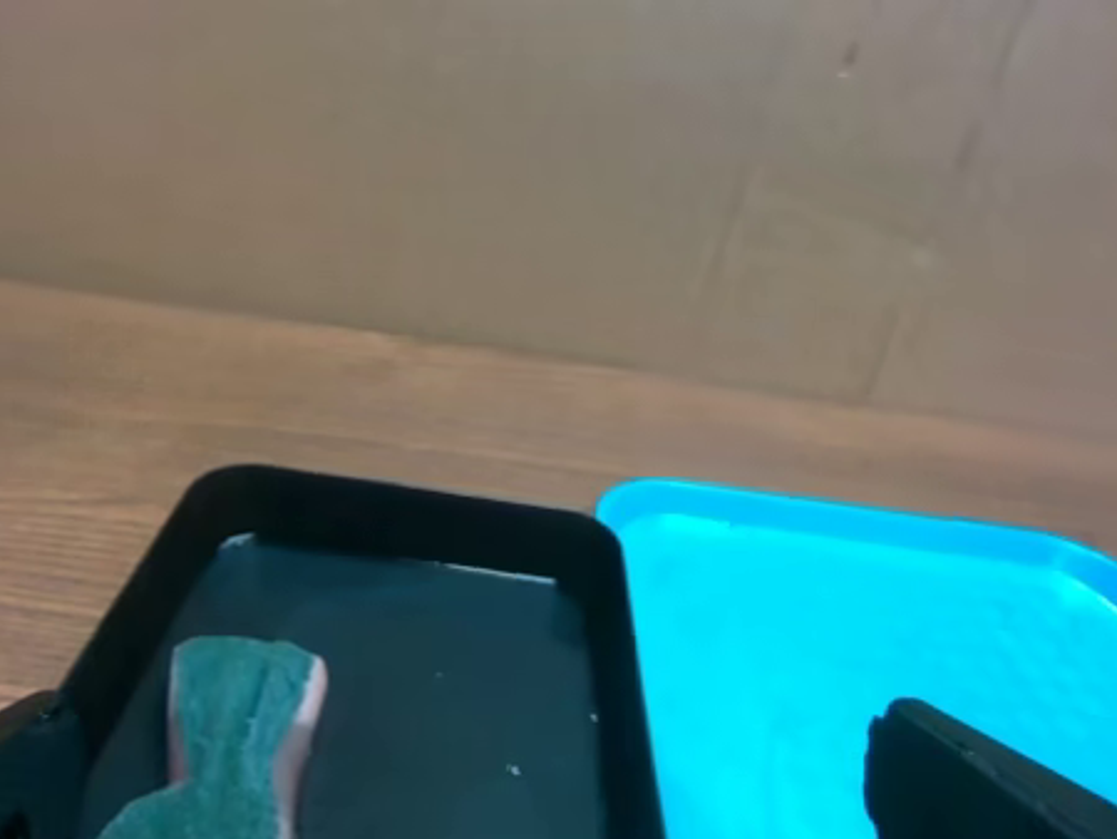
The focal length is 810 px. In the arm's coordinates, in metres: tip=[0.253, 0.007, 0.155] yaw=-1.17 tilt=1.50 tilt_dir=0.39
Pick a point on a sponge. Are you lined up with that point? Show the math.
Sponge: pixel (224, 755)
Spot straight below the gripper: below the image
Offset right in the image ≈ -0.059 m
Offset up in the image ≈ 0.104 m
Image right, in the arm's axes = (cos(yaw), sin(yaw)) = (cos(-1.17), sin(-1.17)) = (0.390, -0.921)
Image up, in the arm's axes = (-sin(yaw), cos(yaw)) = (0.921, 0.390)
Move = offset right × image right + offset up × image up = -0.059 × (0.390, -0.921) + 0.104 × (0.921, 0.390) = (0.073, 0.095) m
Goal = tip + move = (0.253, 0.007) + (0.073, 0.095) = (0.326, 0.102) m
Distance to move = √(0.073² + 0.095²) = 0.120 m
Lined up (within 0.02 m)? 0.120 ≥ 0.02, so no
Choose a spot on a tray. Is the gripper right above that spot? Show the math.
Tray: pixel (924, 656)
Spot straight below the gripper: below the image
Offset right in the image ≈ 0.235 m
Offset up in the image ≈ 0.210 m
Image right, in the arm's axes = (cos(yaw), sin(yaw)) = (cos(-1.17), sin(-1.17)) = (0.390, -0.921)
Image up, in the arm's axes = (-sin(yaw), cos(yaw)) = (0.921, 0.390)
Move = offset right × image right + offset up × image up = 0.235 × (0.390, -0.921) + 0.210 × (0.921, 0.390) = (0.285, -0.135) m
Goal = tip + move = (0.253, 0.007) + (0.285, -0.135) = (0.538, -0.128) m
Distance to move = √(0.285² + (-0.135)²) = 0.315 m
Lined up (within 0.02 m)? 0.315 ≥ 0.02, so no
